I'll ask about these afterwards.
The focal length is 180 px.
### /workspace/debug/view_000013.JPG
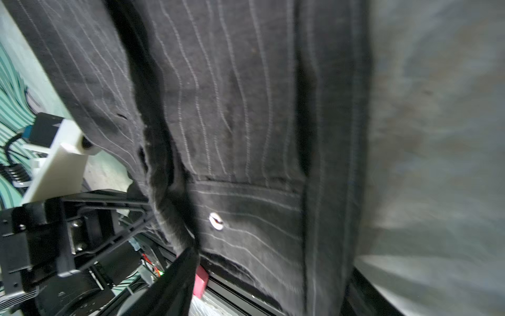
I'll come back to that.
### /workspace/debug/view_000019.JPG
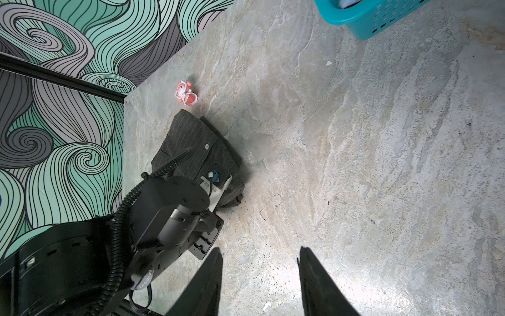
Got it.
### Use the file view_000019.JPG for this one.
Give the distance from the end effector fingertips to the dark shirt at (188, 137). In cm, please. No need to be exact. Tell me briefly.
From the end effector fingertips to the dark shirt at (188, 137) it is 35 centimeters.

